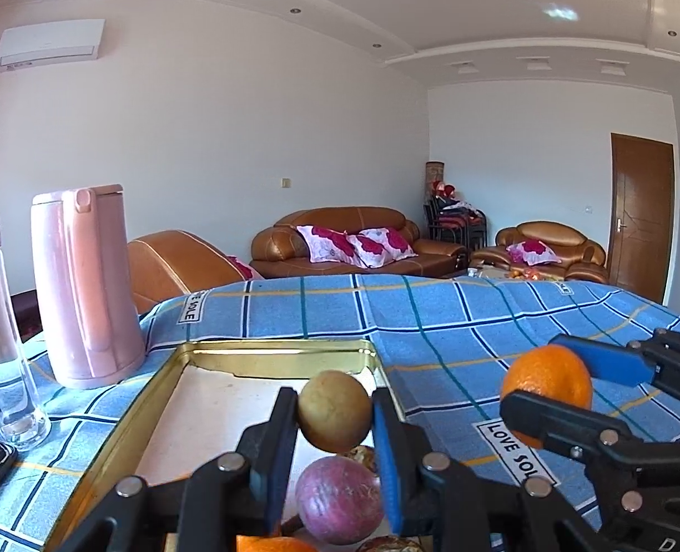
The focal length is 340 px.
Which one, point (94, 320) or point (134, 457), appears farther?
point (94, 320)

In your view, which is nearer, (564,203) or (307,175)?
(307,175)

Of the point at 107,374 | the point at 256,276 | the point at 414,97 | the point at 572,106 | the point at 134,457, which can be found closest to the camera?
the point at 134,457

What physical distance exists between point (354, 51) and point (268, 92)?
1.402 meters

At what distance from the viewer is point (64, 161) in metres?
1.603

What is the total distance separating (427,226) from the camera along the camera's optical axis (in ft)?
14.410

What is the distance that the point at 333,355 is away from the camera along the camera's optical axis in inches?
12.97

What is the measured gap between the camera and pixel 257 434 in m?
0.086

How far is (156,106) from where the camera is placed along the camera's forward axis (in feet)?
6.610

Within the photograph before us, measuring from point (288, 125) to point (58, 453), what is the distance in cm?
312.6

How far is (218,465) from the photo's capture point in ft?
0.230

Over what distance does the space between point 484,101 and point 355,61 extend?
6.071 ft

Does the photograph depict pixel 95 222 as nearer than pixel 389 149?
Yes

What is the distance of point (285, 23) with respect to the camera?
8.572 ft

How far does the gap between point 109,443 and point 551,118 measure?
4.765 m

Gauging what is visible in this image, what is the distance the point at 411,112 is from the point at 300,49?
1921 millimetres

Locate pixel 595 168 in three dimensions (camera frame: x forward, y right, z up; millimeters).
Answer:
(3108, 3069, 1394)

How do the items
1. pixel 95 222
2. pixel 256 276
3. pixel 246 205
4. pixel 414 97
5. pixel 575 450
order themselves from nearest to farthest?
1. pixel 575 450
2. pixel 95 222
3. pixel 256 276
4. pixel 246 205
5. pixel 414 97

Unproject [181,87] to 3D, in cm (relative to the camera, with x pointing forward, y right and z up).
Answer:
(211.8, -118.8, 148.2)

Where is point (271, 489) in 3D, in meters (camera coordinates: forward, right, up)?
(0.067, -0.016, -0.050)

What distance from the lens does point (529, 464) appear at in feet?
0.672

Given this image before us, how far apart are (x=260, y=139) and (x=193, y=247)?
1.755 meters

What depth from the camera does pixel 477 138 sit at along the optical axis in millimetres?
4080
